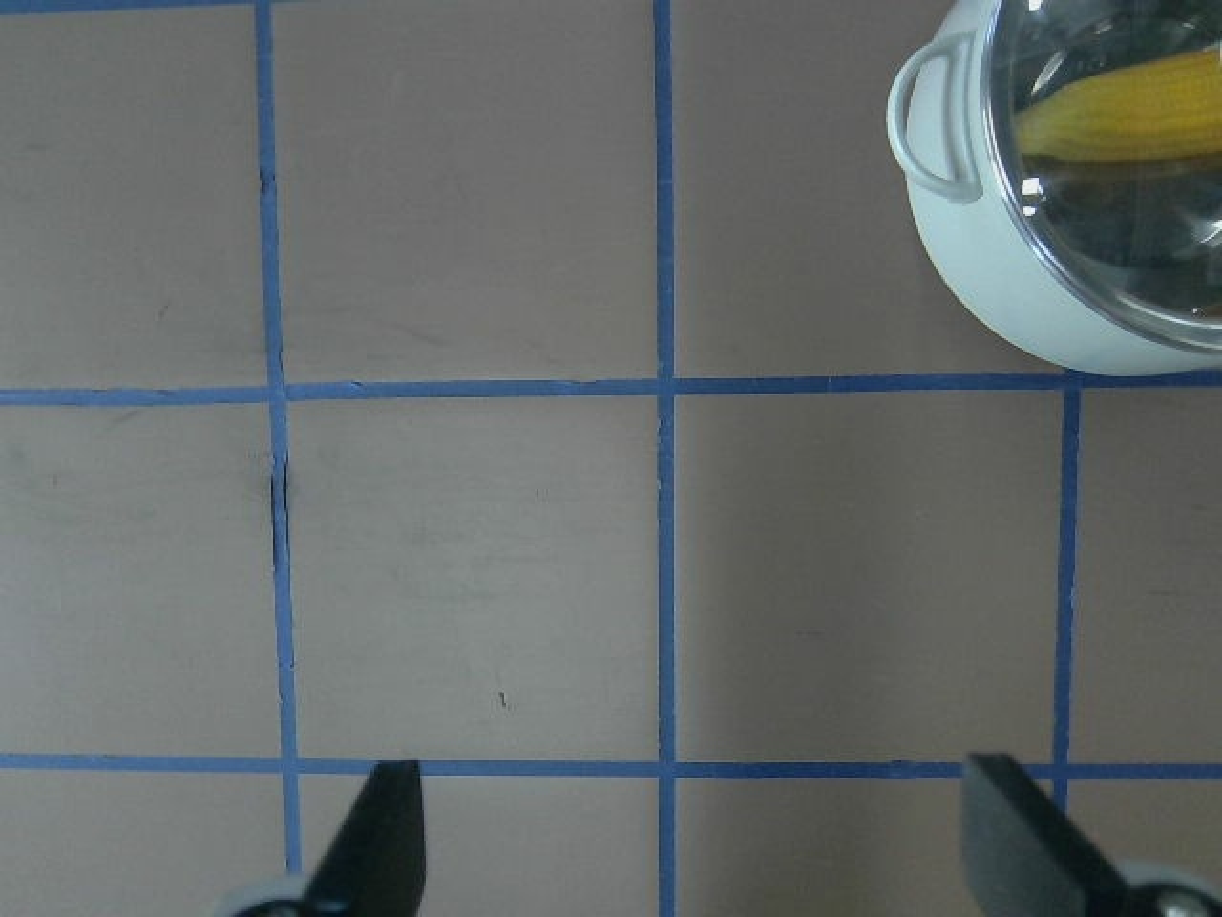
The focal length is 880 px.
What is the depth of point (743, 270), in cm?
52.7
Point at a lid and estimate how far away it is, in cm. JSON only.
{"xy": [1100, 86], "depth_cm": 42.8}
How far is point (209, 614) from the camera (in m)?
0.559
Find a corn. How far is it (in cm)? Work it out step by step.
Position in the image: (1142, 113)
Edge pixels: (1114, 71), (1129, 161)
Size in pixels = √((1129 - 1114)² + (161 - 71)²) = 91 px
True size ≈ 4.4 cm
Distance from the camera = focal length · true size / size in pixels = 880 · 4.4 / 91 = 42.5 cm
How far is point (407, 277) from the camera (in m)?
0.538
